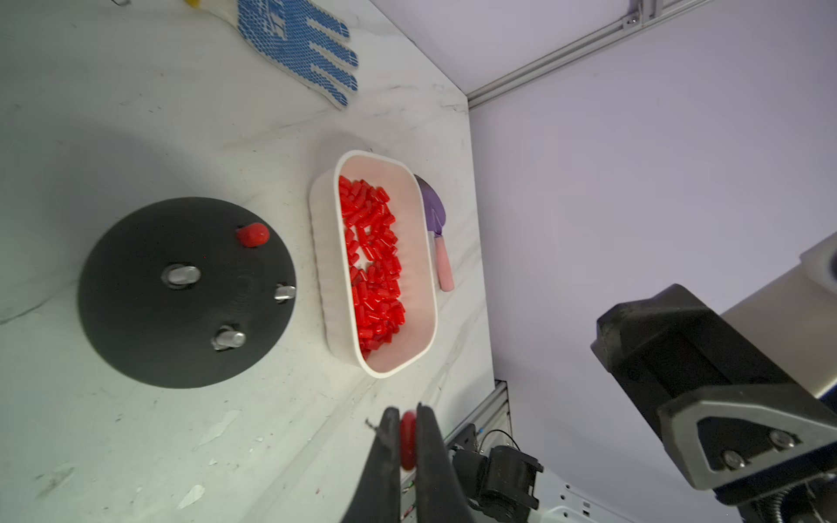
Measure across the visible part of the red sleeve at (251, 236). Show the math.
Physical span ~ 1.8 cm
Opposite edges: (239, 241), (268, 229)
Span in the image = sqrt((268 - 239)**2 + (241 - 229)**2) = 31 px
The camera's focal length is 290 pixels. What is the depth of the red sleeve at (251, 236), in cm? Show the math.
Depth = focal length * physical span / span in the image = 290 * 1.8 / 31 = 16.8 cm
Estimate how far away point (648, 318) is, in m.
0.160
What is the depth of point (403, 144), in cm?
52.2
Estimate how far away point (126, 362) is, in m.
0.154
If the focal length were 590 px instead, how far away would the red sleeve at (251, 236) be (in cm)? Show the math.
Depth = focal length * physical span / span in the image = 590 * 1.8 / 31 = 34.3 cm
